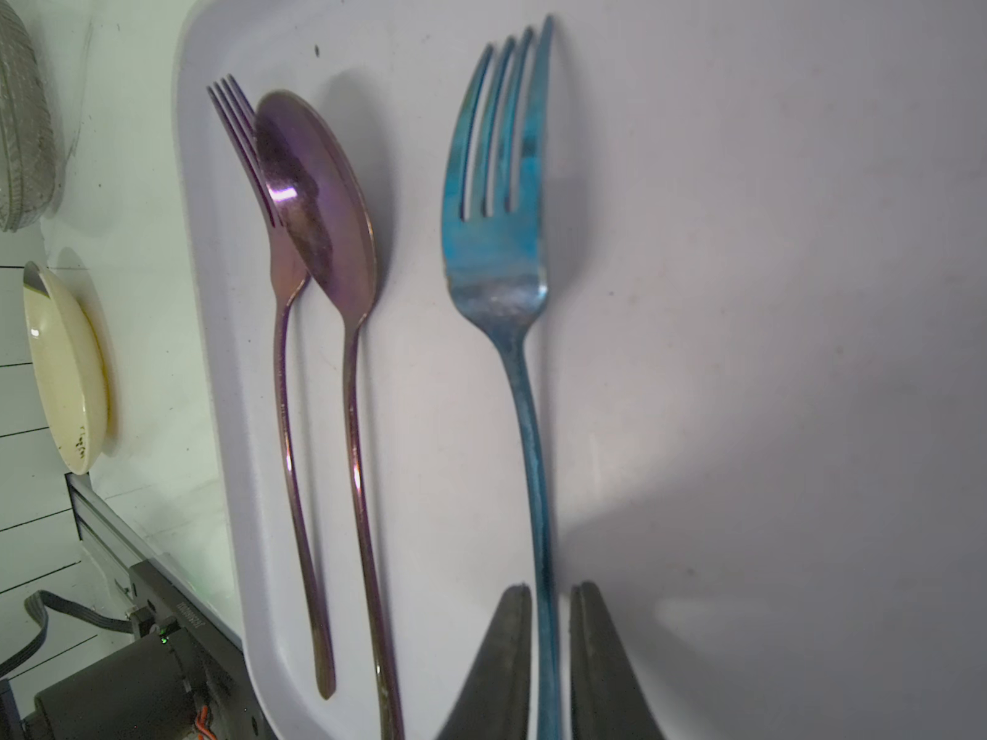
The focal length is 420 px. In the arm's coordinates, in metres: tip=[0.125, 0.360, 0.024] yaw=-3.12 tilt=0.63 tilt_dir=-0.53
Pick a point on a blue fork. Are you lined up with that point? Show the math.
Blue fork: pixel (498, 211)
Going straight down, the gripper lands at: (568, 595)
Error right in the picture ≈ -0.007 m
Error up in the picture ≈ 0.080 m
Picture right, in the arm's axes = (cos(yaw), sin(yaw)) = (cos(-3.12), sin(-3.12)) = (-1.000, -0.022)
Picture up, in the arm's axes = (-sin(yaw), cos(yaw)) = (0.022, -1.000)
Move = error right × picture right + error up × picture up = -0.007 × (-1.000, -0.022) + 0.080 × (0.022, -1.000) = (0.009, -0.080) m
Goal = tip + move = (0.125, 0.360) + (0.009, -0.080) = (0.134, 0.280) m
Distance to move = √(0.009² + (-0.080)²) = 0.081 m
Lined up (within 0.02 m)? 0.081 ≥ 0.02, so no
